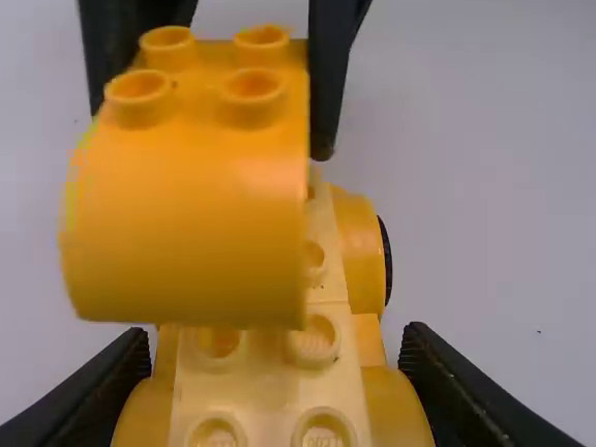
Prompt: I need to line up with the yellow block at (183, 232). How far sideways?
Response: Just about 0.5 inches left.

